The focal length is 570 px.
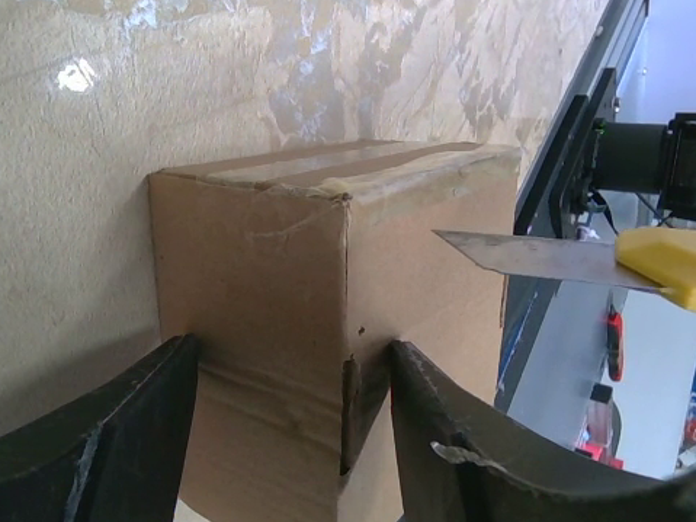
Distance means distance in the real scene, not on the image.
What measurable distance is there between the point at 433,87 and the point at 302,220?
7.01 inches

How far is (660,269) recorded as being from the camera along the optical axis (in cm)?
8.6

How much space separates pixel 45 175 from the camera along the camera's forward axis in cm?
12.0

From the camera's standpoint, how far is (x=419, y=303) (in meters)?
0.146

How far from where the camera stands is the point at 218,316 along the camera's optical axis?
13.8 cm

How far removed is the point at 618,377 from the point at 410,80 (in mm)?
850

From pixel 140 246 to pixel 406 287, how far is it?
69 mm

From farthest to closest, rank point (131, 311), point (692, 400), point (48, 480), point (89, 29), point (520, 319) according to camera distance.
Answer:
point (692, 400) > point (520, 319) > point (131, 311) > point (89, 29) > point (48, 480)

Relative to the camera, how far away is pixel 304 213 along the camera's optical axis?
11.6 cm

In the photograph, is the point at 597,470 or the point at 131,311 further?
the point at 131,311

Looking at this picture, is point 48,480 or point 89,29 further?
point 89,29

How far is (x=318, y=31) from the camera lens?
19.0 centimetres

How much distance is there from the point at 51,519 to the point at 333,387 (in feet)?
0.220

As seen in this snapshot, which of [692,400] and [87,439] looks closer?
[87,439]

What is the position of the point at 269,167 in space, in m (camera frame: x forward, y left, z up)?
(0.146, 0.020, 0.024)

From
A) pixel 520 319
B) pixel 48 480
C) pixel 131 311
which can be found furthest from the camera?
pixel 520 319

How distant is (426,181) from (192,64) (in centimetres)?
7.0

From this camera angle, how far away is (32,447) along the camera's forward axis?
0.251 feet

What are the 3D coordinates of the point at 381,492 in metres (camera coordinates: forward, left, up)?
(0.151, -0.009, -0.061)

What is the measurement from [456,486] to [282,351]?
0.059 m

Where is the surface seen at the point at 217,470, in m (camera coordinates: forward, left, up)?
(0.153, 0.036, -0.057)

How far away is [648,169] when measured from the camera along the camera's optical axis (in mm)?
500

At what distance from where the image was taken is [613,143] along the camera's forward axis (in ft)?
1.695
